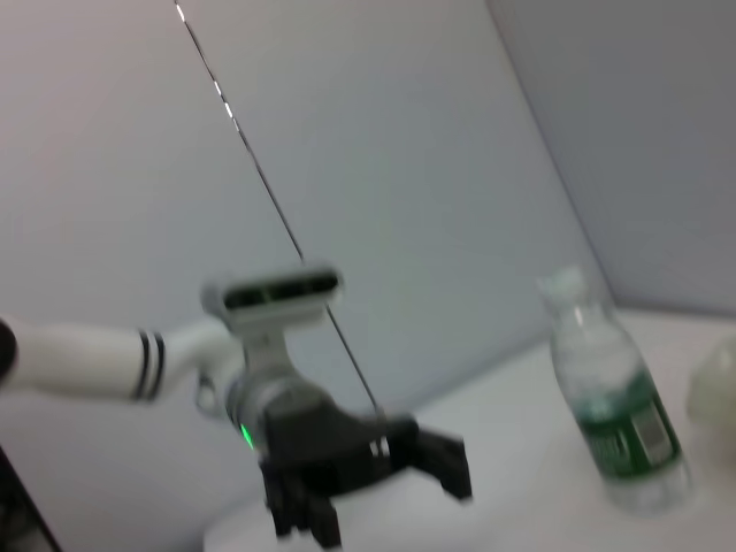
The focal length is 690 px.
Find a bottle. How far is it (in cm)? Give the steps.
Position in the image: (604, 378)
Opposite edges: (557, 274), (663, 510)
Apparent size = √((663 - 557)² + (510 - 274)²) = 259 px
True size ≈ 17.3 cm
Depth = focal length · true size / apparent size = 690 · 17.3 / 259 = 46.1 cm
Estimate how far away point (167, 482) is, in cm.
81.8
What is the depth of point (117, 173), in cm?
80.4
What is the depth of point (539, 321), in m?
0.950
